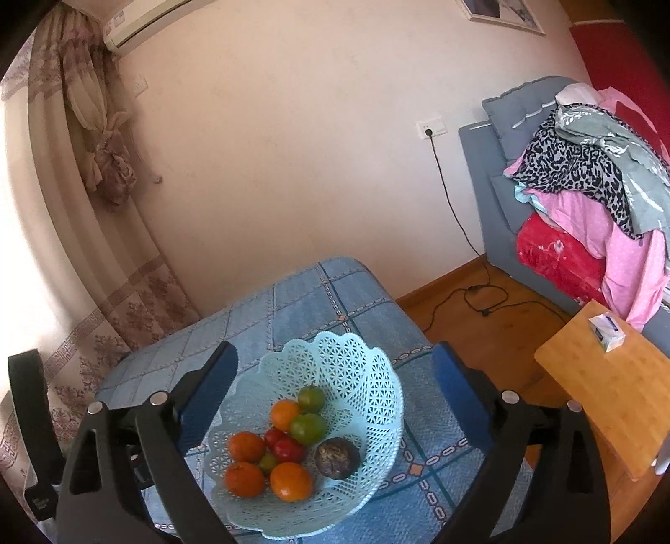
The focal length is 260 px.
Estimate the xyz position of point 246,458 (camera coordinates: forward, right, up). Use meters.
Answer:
(0.197, -0.084, -0.181)

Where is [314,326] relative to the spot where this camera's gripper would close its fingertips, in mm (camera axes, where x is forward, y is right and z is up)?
(276, -28, -45)

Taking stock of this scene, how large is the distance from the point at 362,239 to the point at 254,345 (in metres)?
0.966

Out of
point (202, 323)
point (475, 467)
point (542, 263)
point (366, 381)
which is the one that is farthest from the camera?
point (542, 263)

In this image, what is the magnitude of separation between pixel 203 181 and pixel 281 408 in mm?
1144

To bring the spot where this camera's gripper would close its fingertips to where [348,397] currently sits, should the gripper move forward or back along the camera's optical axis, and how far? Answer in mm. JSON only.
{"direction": "forward", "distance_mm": 121}

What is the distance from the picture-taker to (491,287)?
1.295m

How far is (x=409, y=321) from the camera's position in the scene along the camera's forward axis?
0.343m

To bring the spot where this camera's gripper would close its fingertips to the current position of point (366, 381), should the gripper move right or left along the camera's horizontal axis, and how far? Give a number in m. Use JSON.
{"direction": "right", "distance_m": 0.033}

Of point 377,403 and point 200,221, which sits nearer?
point 377,403

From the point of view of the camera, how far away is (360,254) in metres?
1.327

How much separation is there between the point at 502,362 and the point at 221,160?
1554 millimetres

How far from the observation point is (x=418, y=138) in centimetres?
114.3

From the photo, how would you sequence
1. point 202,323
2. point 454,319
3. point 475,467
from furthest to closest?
1. point 454,319
2. point 202,323
3. point 475,467

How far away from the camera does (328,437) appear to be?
0.720 ft

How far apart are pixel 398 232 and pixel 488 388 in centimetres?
130.5

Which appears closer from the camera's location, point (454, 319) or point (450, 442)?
point (450, 442)

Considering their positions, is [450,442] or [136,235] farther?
[136,235]

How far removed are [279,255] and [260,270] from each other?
4.73 inches

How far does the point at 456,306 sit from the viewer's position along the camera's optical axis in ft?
4.299

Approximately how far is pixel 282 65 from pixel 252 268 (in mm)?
1033

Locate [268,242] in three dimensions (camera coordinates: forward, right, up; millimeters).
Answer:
(1221, -308, 158)

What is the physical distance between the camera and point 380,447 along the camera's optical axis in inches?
7.01

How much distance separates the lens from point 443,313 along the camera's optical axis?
1312mm

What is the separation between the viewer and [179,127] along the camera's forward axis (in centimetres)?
92.9

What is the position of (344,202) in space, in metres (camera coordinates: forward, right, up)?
(1.214, 0.060, 0.350)

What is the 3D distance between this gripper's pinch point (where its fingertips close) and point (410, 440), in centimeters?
14.8
